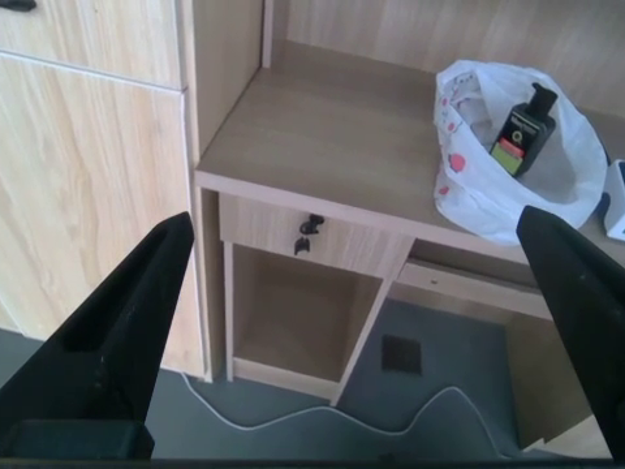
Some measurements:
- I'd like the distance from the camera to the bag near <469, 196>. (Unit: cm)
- 50.0 cm
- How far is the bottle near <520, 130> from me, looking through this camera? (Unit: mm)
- 578 mm
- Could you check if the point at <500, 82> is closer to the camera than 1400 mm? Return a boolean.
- true
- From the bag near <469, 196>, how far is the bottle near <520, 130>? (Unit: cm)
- 15.5 cm
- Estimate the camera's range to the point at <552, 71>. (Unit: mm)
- 747 mm
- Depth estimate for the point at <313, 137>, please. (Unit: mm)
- 597 mm
